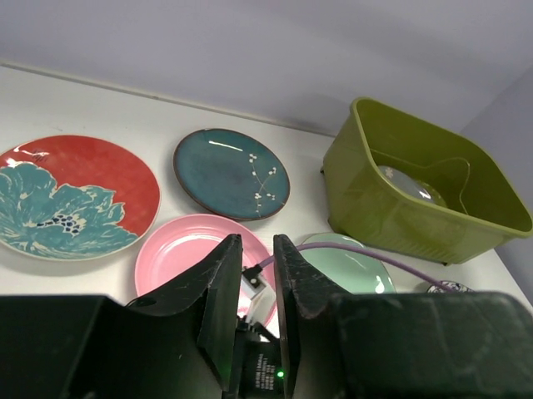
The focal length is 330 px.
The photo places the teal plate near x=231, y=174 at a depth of 23.4 inches.
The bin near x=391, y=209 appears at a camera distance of 20.2 inches.
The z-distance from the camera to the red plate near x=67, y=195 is 17.3 inches.
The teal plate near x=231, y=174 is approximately 8.3 inches in width.
